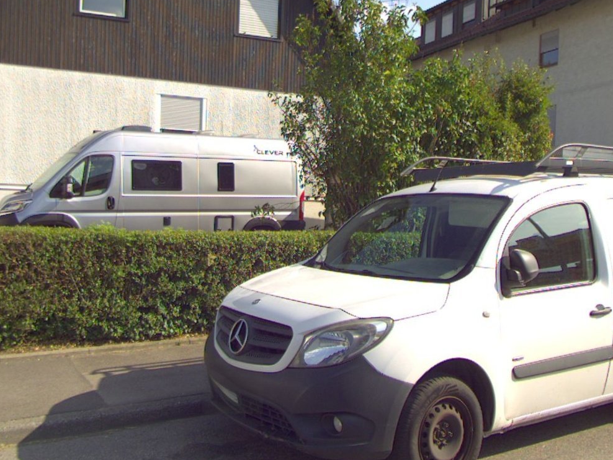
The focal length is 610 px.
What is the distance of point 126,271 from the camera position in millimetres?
5659

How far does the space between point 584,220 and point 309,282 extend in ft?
6.31

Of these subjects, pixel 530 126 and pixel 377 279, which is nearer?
pixel 377 279

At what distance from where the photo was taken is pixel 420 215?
5.37m

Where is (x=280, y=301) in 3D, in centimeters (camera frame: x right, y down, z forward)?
(-16, 40, 359)

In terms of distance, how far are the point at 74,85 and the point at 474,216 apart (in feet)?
37.1

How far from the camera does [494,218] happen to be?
378 cm

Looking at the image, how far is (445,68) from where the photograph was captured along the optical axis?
349 inches

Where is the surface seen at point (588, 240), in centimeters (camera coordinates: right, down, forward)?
(187, 7, 425)

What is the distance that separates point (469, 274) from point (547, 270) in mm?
1126

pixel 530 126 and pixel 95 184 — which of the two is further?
pixel 95 184

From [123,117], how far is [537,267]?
11.2 metres

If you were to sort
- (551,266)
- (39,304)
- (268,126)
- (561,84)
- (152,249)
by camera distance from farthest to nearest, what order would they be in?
(561,84) > (268,126) > (152,249) > (39,304) > (551,266)

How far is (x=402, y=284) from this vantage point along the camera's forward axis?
360cm

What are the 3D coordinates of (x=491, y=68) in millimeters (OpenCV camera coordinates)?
(3173, -2686, 10765)

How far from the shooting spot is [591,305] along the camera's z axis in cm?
418

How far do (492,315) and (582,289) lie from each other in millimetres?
893

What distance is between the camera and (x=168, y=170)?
1161 centimetres

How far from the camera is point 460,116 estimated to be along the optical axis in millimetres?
9187

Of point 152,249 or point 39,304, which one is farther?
point 152,249

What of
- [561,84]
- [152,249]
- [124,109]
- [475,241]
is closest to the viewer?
[475,241]

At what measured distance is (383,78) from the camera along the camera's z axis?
27.6 feet

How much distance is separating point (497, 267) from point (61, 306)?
3819 mm
